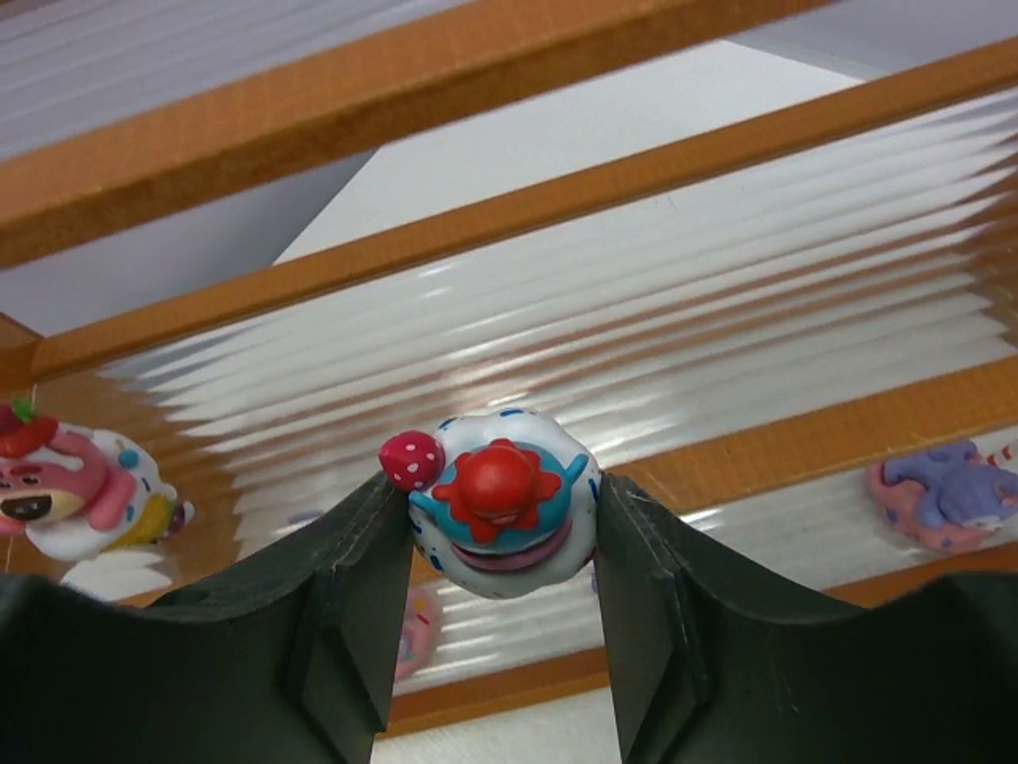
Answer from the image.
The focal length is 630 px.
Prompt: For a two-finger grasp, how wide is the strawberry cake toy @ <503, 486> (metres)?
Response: About 0.040m

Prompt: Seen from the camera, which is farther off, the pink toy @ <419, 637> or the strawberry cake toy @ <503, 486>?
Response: The pink toy

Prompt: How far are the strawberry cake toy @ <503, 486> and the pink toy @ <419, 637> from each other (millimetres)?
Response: About 245mm

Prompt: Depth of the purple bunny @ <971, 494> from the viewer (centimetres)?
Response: About 27.1cm

